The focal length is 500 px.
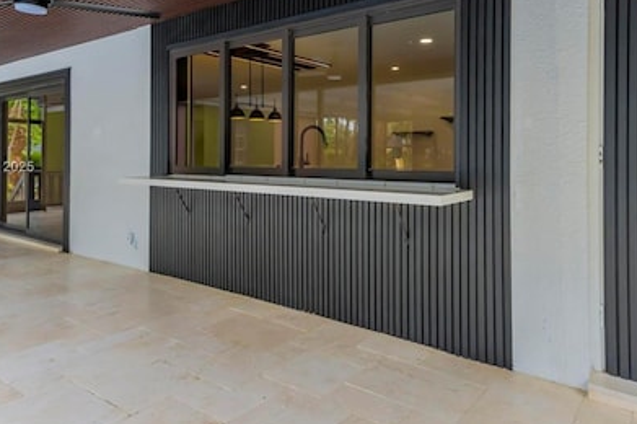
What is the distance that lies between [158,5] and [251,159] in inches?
65.1

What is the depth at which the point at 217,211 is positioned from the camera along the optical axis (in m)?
4.67

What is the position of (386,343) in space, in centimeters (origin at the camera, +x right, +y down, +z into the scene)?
(46, 86, 339)

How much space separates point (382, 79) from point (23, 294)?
3.68m

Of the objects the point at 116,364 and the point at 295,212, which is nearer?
the point at 116,364

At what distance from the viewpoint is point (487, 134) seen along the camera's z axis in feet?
9.62

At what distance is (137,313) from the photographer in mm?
4083

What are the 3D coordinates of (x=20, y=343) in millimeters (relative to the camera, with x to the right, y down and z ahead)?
(-1954, 847, 3519)

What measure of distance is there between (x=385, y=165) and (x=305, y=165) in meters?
0.75

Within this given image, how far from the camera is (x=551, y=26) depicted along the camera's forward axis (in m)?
2.63

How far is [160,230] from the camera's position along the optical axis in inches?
209

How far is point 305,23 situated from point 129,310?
266 cm

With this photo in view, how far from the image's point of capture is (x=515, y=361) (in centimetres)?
295

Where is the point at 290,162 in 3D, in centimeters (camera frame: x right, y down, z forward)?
(-22, -41, 405)

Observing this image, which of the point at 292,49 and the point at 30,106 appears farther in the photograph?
the point at 30,106

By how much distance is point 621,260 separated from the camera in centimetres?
259

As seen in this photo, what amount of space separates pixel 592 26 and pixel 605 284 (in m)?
1.38

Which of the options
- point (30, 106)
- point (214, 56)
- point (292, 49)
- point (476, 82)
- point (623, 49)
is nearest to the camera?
point (623, 49)

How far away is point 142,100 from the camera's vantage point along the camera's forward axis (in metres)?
5.36

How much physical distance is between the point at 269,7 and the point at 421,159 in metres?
1.84

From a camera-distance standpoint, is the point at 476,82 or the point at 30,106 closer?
the point at 476,82

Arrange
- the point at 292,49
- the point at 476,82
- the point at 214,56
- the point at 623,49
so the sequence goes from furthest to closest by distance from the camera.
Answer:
the point at 214,56 > the point at 292,49 > the point at 476,82 > the point at 623,49

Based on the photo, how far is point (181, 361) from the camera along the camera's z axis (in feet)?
10.4
